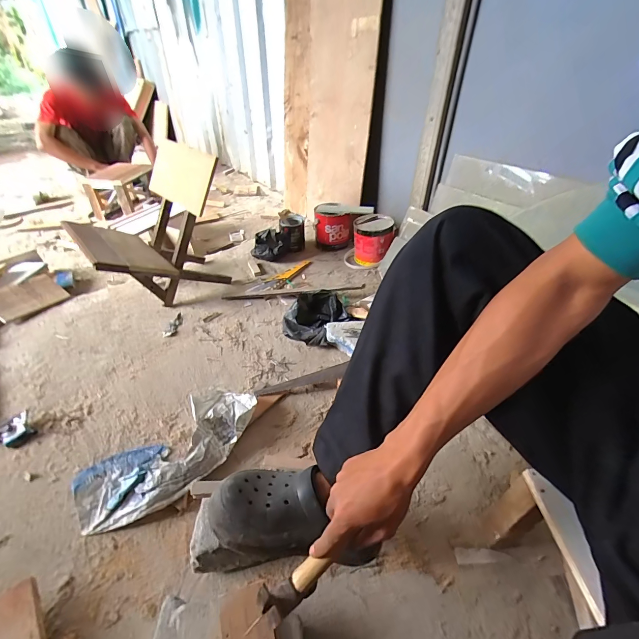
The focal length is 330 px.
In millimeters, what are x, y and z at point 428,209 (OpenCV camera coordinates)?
(403, -405, 1217)

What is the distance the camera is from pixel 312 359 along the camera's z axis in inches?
36.85

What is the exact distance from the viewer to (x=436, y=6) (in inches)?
42.88

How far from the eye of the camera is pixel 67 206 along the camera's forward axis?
6.215 feet

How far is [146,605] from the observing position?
522 millimetres

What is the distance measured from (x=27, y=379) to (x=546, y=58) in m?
1.685

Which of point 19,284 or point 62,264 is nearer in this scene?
point 19,284

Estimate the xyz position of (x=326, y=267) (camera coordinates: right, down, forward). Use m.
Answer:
(0.028, -0.209, 1.332)

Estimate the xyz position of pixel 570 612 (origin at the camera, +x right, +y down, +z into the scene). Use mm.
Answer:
(378, 443, 497)

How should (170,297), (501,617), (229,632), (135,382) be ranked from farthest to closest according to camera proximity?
1. (170,297)
2. (135,382)
3. (501,617)
4. (229,632)

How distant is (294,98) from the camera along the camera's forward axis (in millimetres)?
1597

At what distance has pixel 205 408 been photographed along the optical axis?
2.576 feet

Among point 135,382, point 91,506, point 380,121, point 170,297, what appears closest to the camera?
point 91,506

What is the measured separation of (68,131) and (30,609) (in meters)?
2.024

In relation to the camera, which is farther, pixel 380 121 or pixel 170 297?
pixel 380 121

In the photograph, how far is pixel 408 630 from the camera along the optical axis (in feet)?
1.614

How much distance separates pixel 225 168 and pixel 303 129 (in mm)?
974

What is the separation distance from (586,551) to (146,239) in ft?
5.077

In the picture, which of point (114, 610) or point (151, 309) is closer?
point (114, 610)

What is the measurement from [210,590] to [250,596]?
11.5 centimetres

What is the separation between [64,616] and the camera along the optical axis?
51.3 cm

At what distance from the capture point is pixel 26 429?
74.0cm

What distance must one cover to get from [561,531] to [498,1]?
4.179 feet
